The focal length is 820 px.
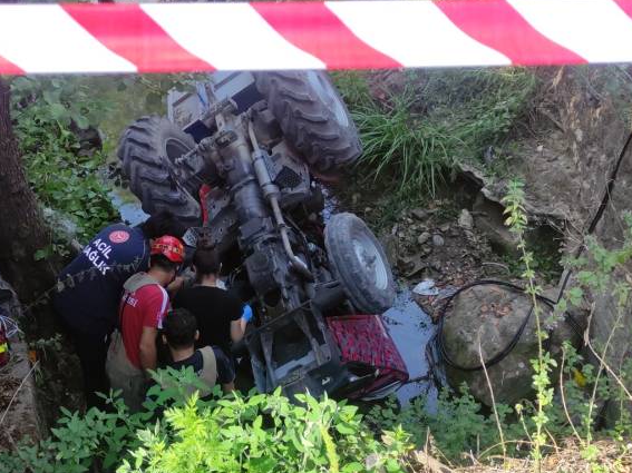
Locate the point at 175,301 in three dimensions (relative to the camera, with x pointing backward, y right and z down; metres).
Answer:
(-4.40, -0.77, 0.35)

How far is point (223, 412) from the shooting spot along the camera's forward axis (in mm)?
2334

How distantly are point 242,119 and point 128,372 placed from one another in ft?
7.39

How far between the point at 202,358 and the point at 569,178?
345 centimetres

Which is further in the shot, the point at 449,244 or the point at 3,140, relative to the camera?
the point at 449,244

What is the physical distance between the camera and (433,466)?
2.67 metres

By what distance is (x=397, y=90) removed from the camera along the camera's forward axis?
7.36m

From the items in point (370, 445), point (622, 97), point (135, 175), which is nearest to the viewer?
point (370, 445)

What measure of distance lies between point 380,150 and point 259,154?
5.23 feet

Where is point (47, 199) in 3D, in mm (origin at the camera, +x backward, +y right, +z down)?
(-5607, -1891, -259)

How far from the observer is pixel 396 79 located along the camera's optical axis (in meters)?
7.47

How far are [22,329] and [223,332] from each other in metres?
1.10

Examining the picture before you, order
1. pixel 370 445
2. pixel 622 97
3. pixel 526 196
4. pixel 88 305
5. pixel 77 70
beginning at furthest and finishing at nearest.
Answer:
pixel 526 196
pixel 88 305
pixel 622 97
pixel 370 445
pixel 77 70

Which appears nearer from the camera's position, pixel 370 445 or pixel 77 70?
pixel 77 70

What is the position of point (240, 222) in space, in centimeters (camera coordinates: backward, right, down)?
(-523, -49, -9)

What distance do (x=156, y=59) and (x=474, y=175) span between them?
190 inches

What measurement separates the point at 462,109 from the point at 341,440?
5.07 m

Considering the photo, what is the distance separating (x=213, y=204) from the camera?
548 centimetres

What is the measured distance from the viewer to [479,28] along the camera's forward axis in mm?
2067

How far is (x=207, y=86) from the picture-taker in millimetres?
6475

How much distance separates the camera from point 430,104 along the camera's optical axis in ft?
23.5

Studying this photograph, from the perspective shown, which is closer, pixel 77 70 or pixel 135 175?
pixel 77 70

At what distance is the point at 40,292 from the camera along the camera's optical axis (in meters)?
4.69
